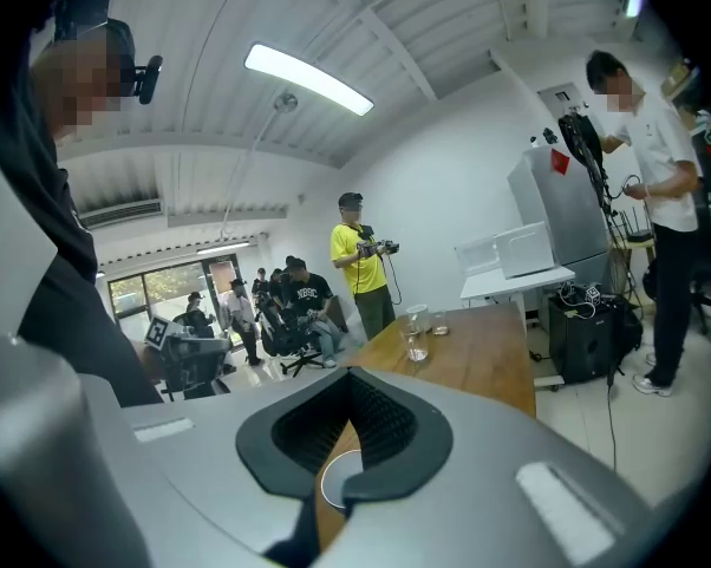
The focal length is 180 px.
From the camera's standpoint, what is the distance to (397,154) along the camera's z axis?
1930mm

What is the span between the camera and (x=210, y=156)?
1501mm

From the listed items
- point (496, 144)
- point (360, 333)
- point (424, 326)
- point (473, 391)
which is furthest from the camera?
point (360, 333)

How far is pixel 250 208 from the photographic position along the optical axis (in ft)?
10.414

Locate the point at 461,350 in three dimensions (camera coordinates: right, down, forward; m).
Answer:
(0.319, 0.200, 0.483)

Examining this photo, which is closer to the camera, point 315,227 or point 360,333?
point 360,333

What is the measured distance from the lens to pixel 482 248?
117.2 centimetres

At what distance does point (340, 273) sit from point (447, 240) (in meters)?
1.796

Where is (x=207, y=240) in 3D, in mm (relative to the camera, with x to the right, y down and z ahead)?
(-3696, -1077, 3636)

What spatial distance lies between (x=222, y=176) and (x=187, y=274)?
3308 millimetres

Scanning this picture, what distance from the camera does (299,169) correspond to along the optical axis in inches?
99.57

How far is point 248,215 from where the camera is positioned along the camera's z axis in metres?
3.217

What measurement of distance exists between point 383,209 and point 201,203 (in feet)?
9.710

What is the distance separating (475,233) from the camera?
1648mm

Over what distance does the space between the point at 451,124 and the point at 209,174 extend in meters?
3.056

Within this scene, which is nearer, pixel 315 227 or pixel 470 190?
pixel 470 190

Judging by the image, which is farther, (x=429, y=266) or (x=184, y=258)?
(x=184, y=258)

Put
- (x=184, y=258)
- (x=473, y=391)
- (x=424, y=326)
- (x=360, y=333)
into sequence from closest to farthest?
1. (x=473, y=391)
2. (x=424, y=326)
3. (x=360, y=333)
4. (x=184, y=258)

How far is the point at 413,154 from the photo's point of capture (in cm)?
180.4

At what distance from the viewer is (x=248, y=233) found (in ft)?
14.179

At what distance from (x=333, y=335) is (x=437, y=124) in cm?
286.2

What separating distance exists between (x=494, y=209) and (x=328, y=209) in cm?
241.7

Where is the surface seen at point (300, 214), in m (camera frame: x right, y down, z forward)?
(-1.136, -1.445, 3.479)
